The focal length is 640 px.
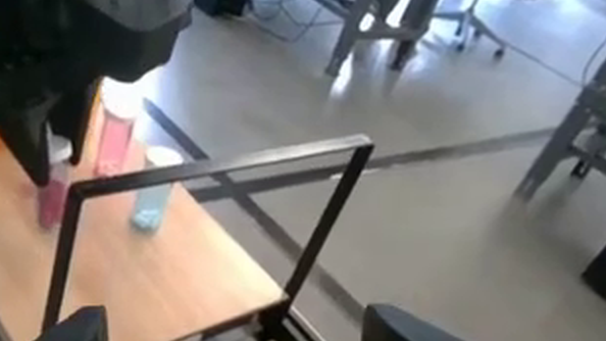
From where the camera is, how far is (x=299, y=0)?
390.8 centimetres

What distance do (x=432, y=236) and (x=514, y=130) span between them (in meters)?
1.452

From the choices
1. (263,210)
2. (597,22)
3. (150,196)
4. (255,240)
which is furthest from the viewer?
(597,22)

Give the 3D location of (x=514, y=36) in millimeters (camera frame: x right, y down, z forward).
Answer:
(1455, -930, 4930)

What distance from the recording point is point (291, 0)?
3880 mm

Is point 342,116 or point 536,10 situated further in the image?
point 536,10

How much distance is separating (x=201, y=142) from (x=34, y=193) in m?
2.006

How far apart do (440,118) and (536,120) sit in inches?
31.24

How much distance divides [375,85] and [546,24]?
2.232 m

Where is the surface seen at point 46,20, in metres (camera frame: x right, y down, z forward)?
(-0.125, -0.074, 0.303)

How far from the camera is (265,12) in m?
3.863

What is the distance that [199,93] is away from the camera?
277.8 cm

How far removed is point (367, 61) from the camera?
3835mm

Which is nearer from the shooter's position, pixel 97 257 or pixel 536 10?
pixel 97 257

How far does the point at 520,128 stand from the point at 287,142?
1621mm

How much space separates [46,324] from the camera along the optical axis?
29.1cm

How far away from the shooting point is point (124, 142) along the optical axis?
482mm

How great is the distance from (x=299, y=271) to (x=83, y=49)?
219 millimetres

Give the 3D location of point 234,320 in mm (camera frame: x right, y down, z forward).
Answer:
(-46, 100, 422)

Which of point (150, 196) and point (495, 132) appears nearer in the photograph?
point (150, 196)

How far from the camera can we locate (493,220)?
107.04 inches

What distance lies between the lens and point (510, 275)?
94.81 inches

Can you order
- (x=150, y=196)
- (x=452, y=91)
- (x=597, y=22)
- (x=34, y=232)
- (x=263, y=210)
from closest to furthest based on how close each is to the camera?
(x=34, y=232) → (x=150, y=196) → (x=263, y=210) → (x=452, y=91) → (x=597, y=22)
